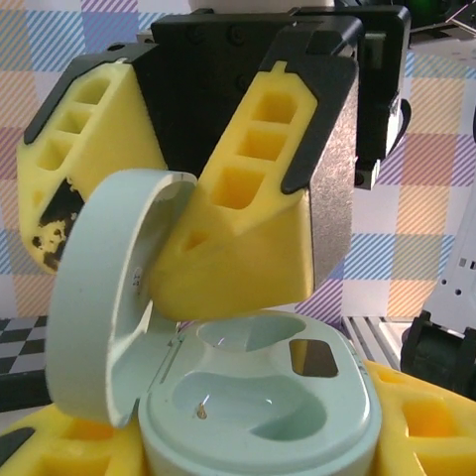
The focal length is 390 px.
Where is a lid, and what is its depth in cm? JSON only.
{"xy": [105, 297], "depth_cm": 5.7}
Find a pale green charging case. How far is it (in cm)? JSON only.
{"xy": [259, 397], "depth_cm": 7.3}
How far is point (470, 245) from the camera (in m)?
0.380
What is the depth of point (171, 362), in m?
0.079
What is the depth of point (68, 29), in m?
0.609
